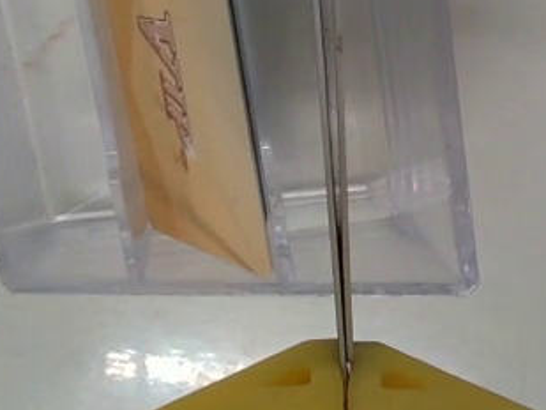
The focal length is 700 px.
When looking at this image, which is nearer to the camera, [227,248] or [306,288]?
[227,248]

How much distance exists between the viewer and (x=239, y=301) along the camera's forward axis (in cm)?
19.9

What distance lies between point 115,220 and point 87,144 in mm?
22

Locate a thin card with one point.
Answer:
[340, 306]

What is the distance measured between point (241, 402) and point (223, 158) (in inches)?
2.52

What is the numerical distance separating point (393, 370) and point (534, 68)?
10.7cm

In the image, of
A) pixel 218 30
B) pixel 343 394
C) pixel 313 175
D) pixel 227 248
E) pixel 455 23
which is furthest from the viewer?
pixel 313 175

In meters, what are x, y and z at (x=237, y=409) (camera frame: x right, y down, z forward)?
(-0.003, 0.021, 0.076)

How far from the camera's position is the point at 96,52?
0.185 metres

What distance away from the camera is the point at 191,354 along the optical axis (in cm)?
20.8

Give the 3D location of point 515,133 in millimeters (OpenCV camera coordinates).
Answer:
(61, -18, 168)

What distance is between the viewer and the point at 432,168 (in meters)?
0.176

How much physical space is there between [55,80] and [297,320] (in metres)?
0.093

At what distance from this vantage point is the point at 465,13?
16.2 cm

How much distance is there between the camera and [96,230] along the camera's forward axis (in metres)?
0.201

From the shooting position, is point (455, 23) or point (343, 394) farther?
point (455, 23)

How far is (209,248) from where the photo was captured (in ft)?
0.489

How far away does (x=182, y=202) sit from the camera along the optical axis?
15.3cm

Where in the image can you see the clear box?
[27,57]
